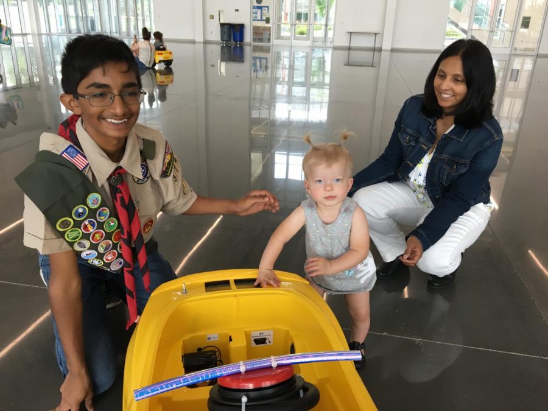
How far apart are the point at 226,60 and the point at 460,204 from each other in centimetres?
1030

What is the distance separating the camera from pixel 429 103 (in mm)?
1946

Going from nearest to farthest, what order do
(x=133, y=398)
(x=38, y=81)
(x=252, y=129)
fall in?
(x=133, y=398) → (x=252, y=129) → (x=38, y=81)

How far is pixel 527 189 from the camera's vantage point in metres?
3.26

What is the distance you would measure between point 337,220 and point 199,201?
61cm

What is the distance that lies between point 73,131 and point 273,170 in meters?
2.29

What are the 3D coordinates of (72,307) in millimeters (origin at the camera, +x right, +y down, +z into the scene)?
(-600, 305, 1262)

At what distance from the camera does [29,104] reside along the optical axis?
219 inches

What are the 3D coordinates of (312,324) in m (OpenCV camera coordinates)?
(0.11, 0.35, 1.23)

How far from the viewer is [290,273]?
53.2 inches

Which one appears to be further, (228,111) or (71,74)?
(228,111)

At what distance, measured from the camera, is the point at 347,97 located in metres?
6.47

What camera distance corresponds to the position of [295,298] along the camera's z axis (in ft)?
4.09

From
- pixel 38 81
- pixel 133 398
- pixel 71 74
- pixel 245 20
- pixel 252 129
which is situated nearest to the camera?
pixel 133 398

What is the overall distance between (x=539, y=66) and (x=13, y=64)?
13685mm

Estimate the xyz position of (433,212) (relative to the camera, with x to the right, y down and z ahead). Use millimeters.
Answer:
(700, 29, 1854)

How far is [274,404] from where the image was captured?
0.84m

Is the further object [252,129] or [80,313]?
[252,129]

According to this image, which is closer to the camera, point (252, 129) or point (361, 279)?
point (361, 279)

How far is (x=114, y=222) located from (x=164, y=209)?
34 centimetres

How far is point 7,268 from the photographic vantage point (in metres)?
2.06

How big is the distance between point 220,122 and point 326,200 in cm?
371

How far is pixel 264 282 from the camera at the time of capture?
1.29 m
